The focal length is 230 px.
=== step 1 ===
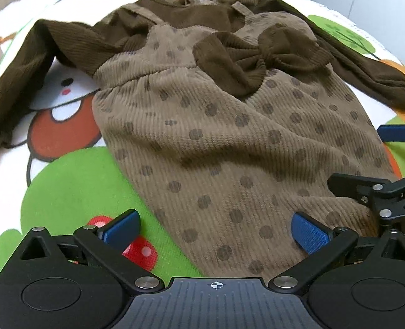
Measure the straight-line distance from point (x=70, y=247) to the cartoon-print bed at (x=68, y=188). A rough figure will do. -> about 94 mm
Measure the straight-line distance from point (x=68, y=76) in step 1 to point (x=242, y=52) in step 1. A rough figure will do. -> about 209 mm
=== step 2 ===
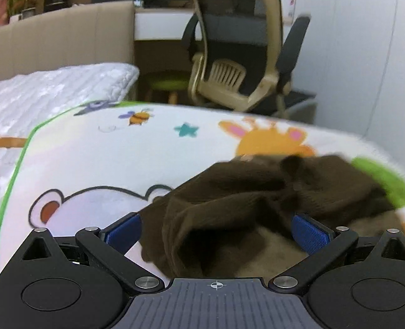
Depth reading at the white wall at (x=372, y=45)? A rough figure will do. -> about 647 mm
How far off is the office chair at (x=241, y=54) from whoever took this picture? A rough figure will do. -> about 857 mm
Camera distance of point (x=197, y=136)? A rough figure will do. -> about 396 mm
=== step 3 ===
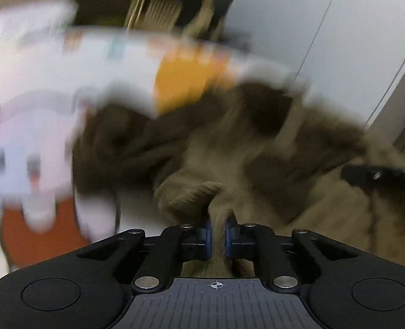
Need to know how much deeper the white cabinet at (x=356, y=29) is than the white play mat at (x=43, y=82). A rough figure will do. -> about 281 mm
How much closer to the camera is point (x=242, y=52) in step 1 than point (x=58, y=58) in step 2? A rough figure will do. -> 768 mm
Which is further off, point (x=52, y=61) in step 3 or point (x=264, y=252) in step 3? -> point (x=52, y=61) in step 3
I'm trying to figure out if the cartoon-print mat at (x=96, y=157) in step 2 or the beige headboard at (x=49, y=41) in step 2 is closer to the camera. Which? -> the cartoon-print mat
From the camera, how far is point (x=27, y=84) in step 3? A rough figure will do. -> about 281 mm
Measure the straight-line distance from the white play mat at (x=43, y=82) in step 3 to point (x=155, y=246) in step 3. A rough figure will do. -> about 354 mm
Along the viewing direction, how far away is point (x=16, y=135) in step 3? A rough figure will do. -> about 221 mm
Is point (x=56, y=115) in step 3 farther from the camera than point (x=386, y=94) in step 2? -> no
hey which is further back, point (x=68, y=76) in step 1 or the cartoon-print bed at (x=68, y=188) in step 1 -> point (x=68, y=76) in step 1
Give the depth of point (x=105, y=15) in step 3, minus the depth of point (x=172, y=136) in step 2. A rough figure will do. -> 797 mm
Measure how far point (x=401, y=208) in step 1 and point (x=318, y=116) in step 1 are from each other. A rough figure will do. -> about 104 mm
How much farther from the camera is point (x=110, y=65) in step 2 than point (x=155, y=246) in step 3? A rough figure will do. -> 895 mm
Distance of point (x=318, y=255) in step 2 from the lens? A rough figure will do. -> about 73 mm
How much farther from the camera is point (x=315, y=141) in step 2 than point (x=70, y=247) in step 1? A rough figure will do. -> 361 mm
